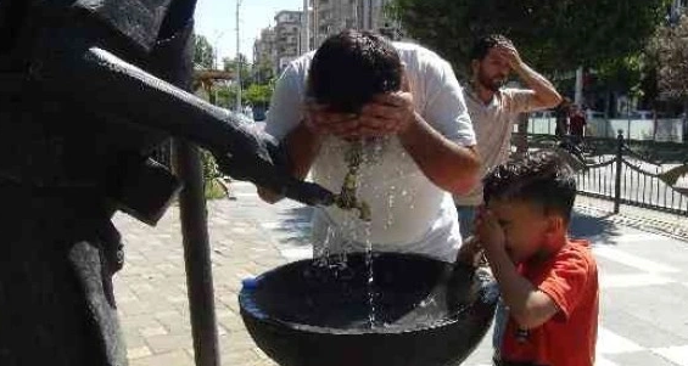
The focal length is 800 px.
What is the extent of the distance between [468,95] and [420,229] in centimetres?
213

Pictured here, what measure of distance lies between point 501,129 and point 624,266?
2.98 metres

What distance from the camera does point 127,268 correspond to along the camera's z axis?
6672 millimetres

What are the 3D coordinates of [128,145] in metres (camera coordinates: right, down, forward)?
(-0.50, -0.09, 1.86)

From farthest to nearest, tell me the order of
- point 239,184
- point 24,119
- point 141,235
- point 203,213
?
point 239,184
point 141,235
point 203,213
point 24,119

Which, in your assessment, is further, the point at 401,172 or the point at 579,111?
the point at 579,111

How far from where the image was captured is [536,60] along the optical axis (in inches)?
495

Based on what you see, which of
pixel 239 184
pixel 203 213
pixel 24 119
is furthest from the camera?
pixel 239 184

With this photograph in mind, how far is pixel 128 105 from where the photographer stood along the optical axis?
1616mm

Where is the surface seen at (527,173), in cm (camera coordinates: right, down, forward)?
(50, -3, 217)

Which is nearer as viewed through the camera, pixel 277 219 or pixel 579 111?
pixel 277 219

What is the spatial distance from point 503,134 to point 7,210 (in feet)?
10.6

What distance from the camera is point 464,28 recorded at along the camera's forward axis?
12073 millimetres

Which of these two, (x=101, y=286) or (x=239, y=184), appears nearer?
(x=101, y=286)

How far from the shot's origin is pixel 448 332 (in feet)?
5.74

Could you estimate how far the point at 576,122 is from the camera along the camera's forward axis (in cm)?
1965

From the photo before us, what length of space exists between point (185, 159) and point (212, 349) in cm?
62

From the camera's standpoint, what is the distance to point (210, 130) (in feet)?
5.45

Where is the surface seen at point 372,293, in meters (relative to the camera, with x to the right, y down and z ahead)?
(0.09, 0.34, 2.44)

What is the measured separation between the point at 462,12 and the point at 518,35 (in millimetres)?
911

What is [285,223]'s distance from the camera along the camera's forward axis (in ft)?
30.3

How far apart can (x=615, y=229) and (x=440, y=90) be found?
7056 mm

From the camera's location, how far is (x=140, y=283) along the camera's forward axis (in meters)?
6.11
